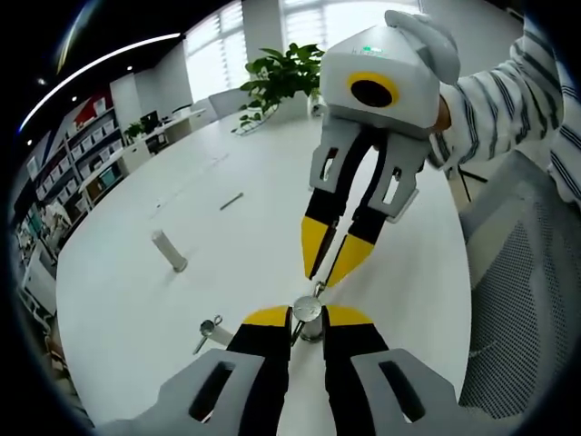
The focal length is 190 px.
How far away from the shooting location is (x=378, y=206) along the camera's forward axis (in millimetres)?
122

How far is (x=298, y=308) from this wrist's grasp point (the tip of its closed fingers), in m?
0.011

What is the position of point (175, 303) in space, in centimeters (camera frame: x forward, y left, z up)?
(18.4, 15.9, -10.1)

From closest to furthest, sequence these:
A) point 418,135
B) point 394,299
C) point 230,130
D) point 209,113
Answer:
point 418,135, point 394,299, point 230,130, point 209,113

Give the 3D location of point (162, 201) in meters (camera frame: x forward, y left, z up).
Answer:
(0.364, 0.336, 0.050)

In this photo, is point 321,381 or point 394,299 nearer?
point 321,381

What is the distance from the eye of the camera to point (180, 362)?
0.130m

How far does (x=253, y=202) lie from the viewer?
0.318 meters

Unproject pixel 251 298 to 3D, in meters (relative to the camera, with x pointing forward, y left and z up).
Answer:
(0.191, 0.056, -0.082)

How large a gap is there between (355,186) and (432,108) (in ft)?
0.824

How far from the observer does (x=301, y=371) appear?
13.3 cm

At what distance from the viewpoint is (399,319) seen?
0.515ft

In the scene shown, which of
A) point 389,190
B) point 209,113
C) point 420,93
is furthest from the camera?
point 209,113

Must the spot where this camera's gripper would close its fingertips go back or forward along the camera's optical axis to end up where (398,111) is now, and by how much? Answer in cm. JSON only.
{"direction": "back", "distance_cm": 3.0}

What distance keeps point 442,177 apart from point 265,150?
0.449 metres

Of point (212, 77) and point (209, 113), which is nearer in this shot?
point (212, 77)

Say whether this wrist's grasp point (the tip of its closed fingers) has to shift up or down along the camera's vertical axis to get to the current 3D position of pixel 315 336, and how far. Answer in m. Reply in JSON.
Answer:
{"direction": "down", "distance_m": 0.041}

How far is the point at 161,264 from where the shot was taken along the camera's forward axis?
0.753 ft

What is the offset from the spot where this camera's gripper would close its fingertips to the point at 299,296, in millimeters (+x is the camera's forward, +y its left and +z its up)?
(75, 8, -19)

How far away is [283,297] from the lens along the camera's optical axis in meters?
0.191

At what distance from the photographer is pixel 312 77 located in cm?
63.9

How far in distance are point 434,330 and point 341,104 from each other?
0.713ft

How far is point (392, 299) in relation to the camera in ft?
0.573

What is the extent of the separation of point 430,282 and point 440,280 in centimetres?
1.6

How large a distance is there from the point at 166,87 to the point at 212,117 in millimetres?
2134

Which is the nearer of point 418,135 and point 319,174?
point 418,135

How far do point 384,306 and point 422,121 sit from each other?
0.553ft
